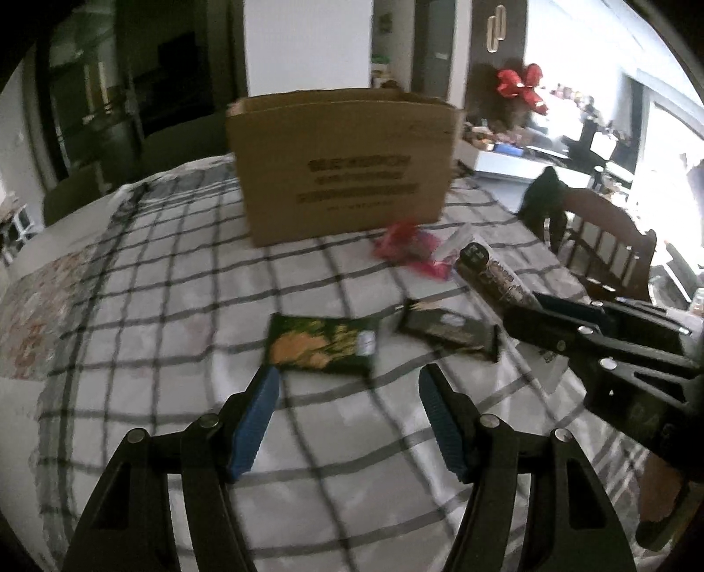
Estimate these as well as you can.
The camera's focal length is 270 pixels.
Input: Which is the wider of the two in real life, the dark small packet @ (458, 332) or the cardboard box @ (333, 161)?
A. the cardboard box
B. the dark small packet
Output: A.
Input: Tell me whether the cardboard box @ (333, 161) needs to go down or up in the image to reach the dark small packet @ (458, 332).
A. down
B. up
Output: A.
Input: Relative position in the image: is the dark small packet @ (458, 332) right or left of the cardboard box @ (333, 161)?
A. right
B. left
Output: A.
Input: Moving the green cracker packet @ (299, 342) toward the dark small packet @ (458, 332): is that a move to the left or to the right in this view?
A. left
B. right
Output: B.
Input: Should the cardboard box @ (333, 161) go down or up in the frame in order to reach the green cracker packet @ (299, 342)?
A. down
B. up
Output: A.
